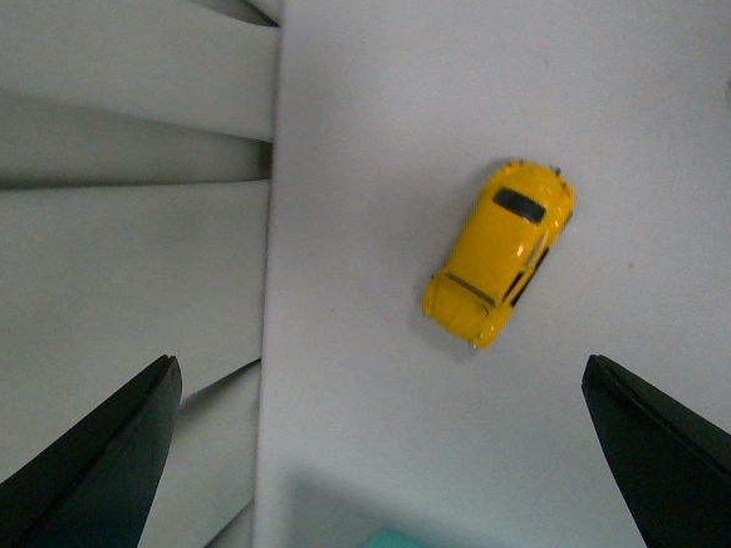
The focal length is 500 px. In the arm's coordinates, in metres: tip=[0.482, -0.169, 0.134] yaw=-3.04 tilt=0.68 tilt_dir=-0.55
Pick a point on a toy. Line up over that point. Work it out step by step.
Toy: at (520, 215)
Where the gripper would land: (531, 261)
Error right in the image ≈ -0.006 m
Error up in the image ≈ 0.023 m
Image right, in the arm's axes = (cos(yaw), sin(yaw)) = (cos(-3.04), sin(-3.04)) = (-0.995, -0.101)
Image up, in the arm's axes = (-sin(yaw), cos(yaw)) = (0.101, -0.995)
Move = error right · image right + error up · image up = -0.006 · (-0.995, -0.101) + 0.023 · (0.101, -0.995) = (0.008, -0.022) m
New position = tip + move = (0.482, -0.169) + (0.008, -0.022) = (0.490, -0.191) m
Distance to move = √(0.008² + (-0.022)²) = 0.023 m
Lined up before the move (within 0.02 m)? 0.023 ≥ 0.02, so no
